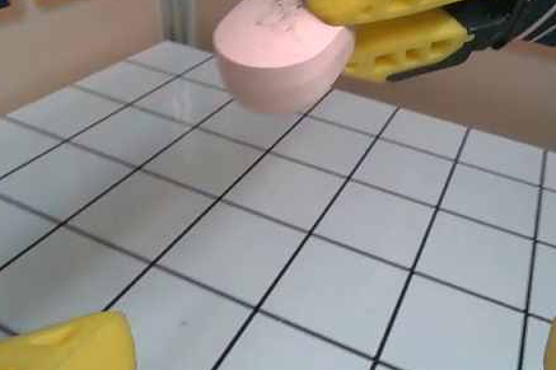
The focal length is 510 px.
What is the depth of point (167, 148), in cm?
56.3
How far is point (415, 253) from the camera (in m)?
0.47
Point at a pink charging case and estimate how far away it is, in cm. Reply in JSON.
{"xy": [281, 57], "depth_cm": 15.7}
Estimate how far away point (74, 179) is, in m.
0.50
